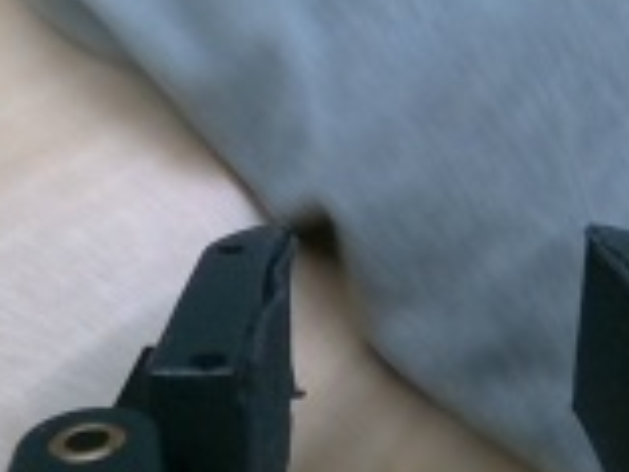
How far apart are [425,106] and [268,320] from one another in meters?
0.063

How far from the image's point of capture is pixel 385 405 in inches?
4.85

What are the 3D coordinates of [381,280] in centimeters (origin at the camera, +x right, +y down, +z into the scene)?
(0.9, 0.6, 11.4)

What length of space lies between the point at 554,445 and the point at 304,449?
33 mm

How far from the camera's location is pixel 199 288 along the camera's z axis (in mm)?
86

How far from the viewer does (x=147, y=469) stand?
65 mm

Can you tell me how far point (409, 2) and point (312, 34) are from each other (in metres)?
0.020

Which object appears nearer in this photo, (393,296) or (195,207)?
(393,296)

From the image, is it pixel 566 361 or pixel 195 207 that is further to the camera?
pixel 195 207

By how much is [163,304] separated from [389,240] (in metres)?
0.035

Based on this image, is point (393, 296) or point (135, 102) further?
point (135, 102)

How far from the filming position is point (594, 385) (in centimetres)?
9.3

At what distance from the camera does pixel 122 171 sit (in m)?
0.136

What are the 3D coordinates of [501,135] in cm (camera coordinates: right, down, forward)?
(2.9, -1.6, 13.4)

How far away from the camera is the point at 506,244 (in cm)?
12.2

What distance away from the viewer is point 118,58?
145mm

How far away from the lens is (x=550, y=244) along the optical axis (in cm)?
12.4

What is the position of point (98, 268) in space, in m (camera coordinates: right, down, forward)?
(-0.031, 0.005, 0.129)

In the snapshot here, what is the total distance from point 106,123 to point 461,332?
6.7 cm

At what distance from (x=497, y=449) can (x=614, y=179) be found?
0.159 ft

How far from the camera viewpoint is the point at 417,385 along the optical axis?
11.9 centimetres
